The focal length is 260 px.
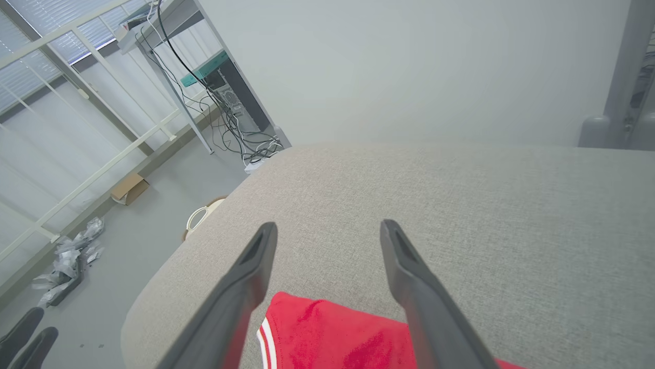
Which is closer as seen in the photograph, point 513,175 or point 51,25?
point 513,175

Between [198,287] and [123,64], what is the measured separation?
1.90 m

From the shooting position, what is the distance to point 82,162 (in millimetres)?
1588

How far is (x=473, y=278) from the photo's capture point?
204mm

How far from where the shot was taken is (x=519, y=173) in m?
0.27

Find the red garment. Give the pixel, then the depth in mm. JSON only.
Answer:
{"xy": [336, 342], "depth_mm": 185}

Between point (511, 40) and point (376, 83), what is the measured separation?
0.28m

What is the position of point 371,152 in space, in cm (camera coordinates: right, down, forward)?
(7.2, -5.2, 42.1)

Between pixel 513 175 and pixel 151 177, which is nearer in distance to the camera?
pixel 513 175

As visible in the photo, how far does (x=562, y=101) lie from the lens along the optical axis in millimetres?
435

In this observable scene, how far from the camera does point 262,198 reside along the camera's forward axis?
44.8 cm

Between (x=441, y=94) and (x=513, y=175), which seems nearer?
(x=513, y=175)

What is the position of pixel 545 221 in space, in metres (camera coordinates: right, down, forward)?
(0.185, 0.032, 0.214)

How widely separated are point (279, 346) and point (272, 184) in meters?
0.30

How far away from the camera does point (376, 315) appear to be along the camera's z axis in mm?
195

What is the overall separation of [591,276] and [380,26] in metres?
0.52

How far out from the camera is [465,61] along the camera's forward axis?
0.48m

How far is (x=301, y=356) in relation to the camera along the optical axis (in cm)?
19.2
